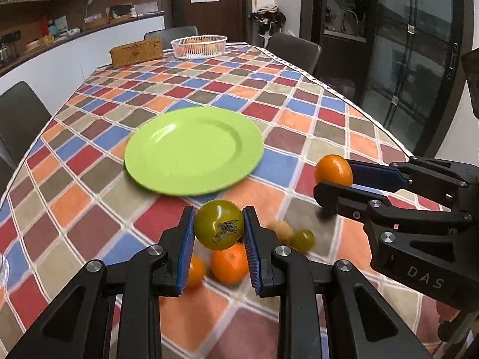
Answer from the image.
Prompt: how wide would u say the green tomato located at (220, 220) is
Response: Close to 27mm.

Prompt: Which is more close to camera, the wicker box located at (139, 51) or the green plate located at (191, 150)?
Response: Pretty sure it's the green plate.

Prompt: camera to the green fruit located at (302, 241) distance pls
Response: It's about 183mm away.

